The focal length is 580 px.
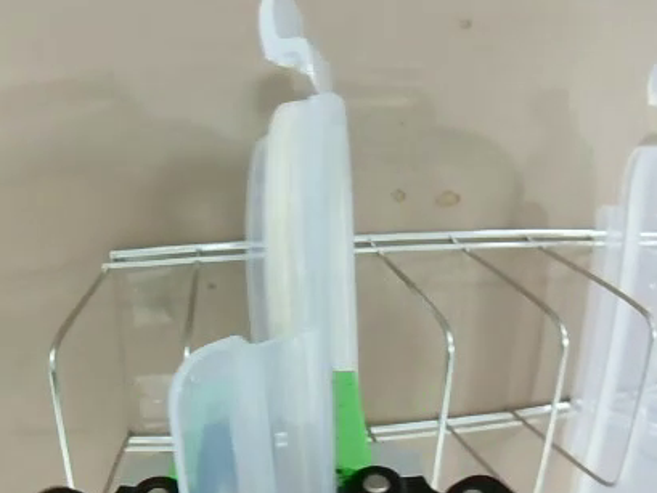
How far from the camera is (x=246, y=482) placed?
100 mm

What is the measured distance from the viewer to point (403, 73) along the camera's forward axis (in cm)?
24.2

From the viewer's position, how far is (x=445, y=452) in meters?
0.281

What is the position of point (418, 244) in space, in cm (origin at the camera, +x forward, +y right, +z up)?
(25.7, 4.0, 0.1)

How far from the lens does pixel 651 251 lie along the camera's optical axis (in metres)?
0.273

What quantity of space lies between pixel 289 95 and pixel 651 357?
0.778ft

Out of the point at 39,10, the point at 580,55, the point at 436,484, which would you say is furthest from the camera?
the point at 436,484

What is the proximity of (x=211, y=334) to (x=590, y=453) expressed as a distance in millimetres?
220

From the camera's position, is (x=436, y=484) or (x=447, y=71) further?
(x=436, y=484)

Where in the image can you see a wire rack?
(450, 352)

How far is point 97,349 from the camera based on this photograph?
243 mm

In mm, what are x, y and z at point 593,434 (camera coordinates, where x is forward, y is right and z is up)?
(293, 150, -101)

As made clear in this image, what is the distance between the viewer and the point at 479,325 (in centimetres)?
27.0

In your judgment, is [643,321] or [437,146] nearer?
[437,146]

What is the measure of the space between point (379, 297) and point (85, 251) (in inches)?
5.11

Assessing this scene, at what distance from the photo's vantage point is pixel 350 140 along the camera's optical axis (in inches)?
9.61

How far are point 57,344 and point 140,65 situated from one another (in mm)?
127

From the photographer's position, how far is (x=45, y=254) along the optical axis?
0.232m
